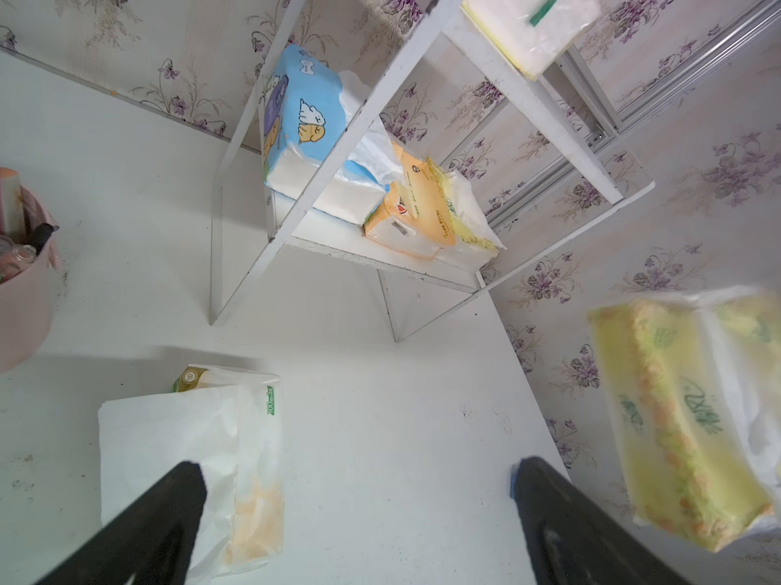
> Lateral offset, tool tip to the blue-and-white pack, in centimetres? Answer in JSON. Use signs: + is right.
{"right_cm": -3.9}
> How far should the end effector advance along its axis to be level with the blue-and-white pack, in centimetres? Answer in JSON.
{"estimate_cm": 24.3}
